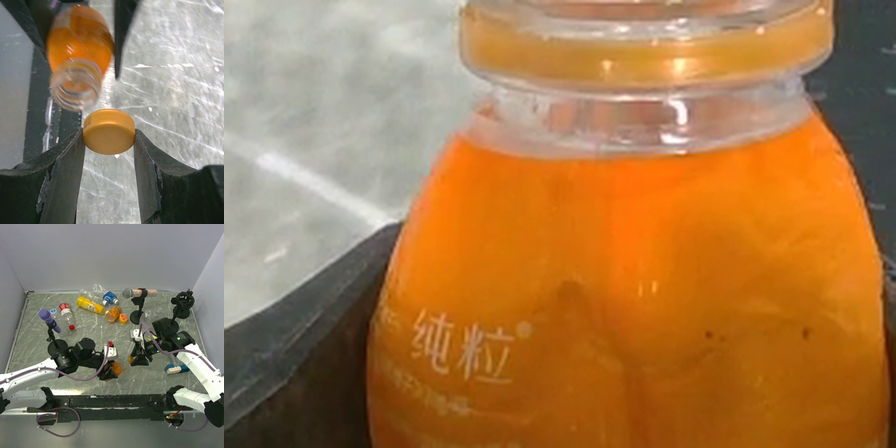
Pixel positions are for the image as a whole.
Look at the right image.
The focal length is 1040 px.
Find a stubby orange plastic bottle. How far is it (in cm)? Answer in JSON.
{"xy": [632, 372], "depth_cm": 9.7}
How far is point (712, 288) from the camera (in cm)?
9.6
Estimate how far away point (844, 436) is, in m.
0.079
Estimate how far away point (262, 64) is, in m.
0.312
